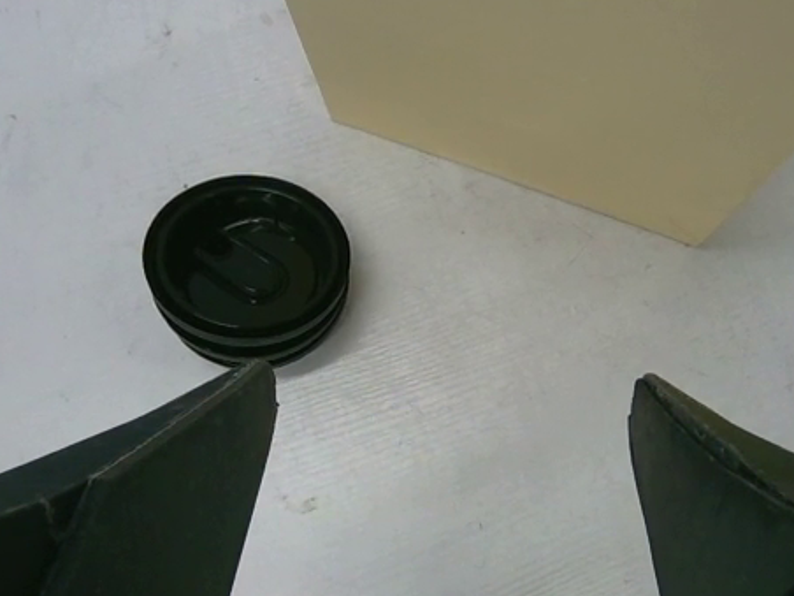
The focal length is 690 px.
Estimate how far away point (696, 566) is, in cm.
10.2
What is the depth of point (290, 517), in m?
0.336
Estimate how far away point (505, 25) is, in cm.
24.1
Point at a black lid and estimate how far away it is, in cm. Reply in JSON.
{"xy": [248, 254], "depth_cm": 33.1}
